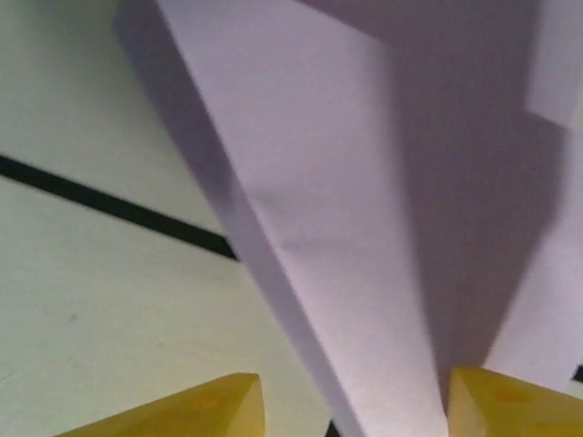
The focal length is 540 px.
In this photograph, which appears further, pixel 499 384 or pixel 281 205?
pixel 281 205

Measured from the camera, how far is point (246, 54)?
0.360ft

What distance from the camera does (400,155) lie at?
113mm

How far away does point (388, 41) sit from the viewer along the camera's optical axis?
112mm

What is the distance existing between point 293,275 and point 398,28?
57 millimetres

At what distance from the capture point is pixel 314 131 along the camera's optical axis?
0.11 metres

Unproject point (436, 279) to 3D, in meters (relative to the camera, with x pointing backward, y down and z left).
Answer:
(-0.113, 0.013, -0.031)

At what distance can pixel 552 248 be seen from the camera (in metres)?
0.12

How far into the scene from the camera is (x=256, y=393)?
0.302 ft

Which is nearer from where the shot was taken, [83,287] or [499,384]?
[499,384]

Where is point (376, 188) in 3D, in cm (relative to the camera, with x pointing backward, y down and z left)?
(-11.2, -0.6, -1.8)

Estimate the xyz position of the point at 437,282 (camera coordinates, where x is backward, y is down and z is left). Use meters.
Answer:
(-0.113, 0.014, -0.031)

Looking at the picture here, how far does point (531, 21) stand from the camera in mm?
116

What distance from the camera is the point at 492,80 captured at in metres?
0.12

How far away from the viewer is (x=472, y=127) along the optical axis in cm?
11.4

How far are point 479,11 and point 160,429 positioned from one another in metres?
0.10

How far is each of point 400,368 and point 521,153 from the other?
0.177 ft

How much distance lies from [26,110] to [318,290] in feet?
0.21

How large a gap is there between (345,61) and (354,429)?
0.08 m

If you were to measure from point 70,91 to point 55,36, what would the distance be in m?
0.01
